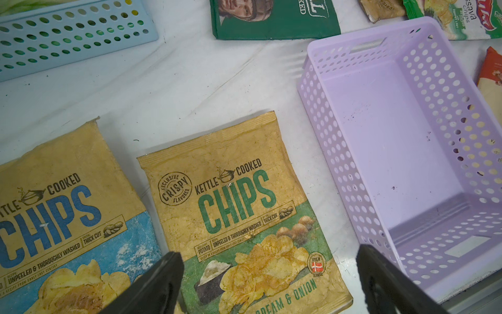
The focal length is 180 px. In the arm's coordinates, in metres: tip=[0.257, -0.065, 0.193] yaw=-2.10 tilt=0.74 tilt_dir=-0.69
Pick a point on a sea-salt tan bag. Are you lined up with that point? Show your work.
Sea-salt tan bag: at (67, 195)
Where the gripper would land if it went straight down: (240, 225)
Offset right in the image: about -0.228 m
Offset up in the image: about 0.038 m
Image right, in the arm's axes = (cos(yaw), sin(yaw)) = (cos(-2.10), sin(-2.10)) = (-0.505, -0.863)
Image up, in the arm's axes = (-sin(yaw), cos(yaw)) = (0.863, -0.505)
Move = offset right * image right + offset up * image up = -0.228 * (-0.505, -0.863) + 0.038 * (0.863, -0.505) = (0.148, 0.178) m
Goal = tip + move = (0.257, -0.065) + (0.148, 0.178) = (0.405, 0.113) m
Length of the move = sqrt(0.148^2 + 0.178^2) = 0.231 m
Lined up (within 0.02 m)? 0.231 >= 0.02, so no
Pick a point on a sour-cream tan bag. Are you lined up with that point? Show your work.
Sour-cream tan bag: at (244, 206)
Where the gripper would land if it went straight down: (240, 225)
Offset right in the image: about 0.006 m
Offset up in the image: about 0.024 m
Image right, in the arm's axes = (cos(yaw), sin(yaw)) = (cos(-2.10), sin(-2.10)) = (-0.505, -0.863)
Image up, in the arm's axes = (-sin(yaw), cos(yaw)) = (0.863, -0.505)
Move = offset right * image right + offset up * image up = 0.006 * (-0.505, -0.863) + 0.024 * (0.863, -0.505) = (0.018, -0.017) m
Goal = tip + move = (0.257, -0.065) + (0.018, -0.017) = (0.275, -0.082) m
Length of the move = sqrt(0.018^2 + (-0.017)^2) = 0.025 m
Lined up (within 0.02 m)? 0.025 >= 0.02, so no
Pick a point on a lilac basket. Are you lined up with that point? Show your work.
Lilac basket: at (340, 141)
Where the gripper would land if it went straight down: (240, 225)
Offset right in the image: about 0.132 m
Offset up in the image: about 0.105 m
Image right, in the arm's axes = (cos(yaw), sin(yaw)) = (cos(-2.10), sin(-2.10)) = (-0.505, -0.863)
Image up, in the arm's axes = (-sin(yaw), cos(yaw)) = (0.863, -0.505)
Move = offset right * image right + offset up * image up = 0.132 * (-0.505, -0.863) + 0.105 * (0.863, -0.505) = (0.024, -0.167) m
Goal = tip + move = (0.257, -0.065) + (0.024, -0.167) = (0.281, -0.232) m
Length of the move = sqrt(0.024^2 + (-0.167)^2) = 0.169 m
Lined up (within 0.02 m)? 0.169 >= 0.02, so no
